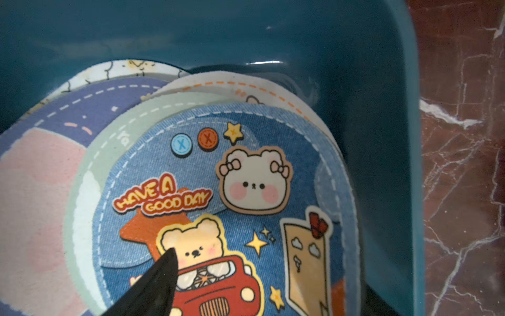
Operator: Which of the image's two halves, left or right, should you print if you want the part of the teal storage box at (51, 30) in the print?
Robot: left
Operator: If the camera pans right, does the teal storage box at (51, 30) leave the frame later or earlier than whatever is at the centre right now?
Robot: earlier
